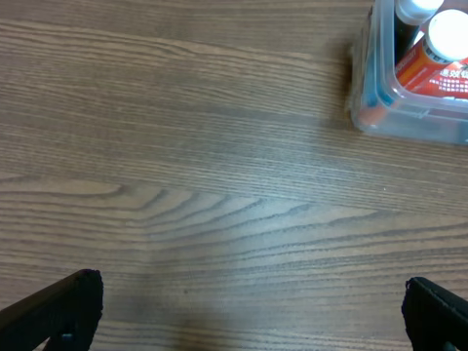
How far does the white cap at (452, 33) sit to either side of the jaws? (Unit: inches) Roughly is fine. right: 5 in
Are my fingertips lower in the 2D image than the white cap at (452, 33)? yes
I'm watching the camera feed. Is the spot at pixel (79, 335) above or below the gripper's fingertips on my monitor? below
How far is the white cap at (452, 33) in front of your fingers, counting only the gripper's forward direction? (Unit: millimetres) 152 mm
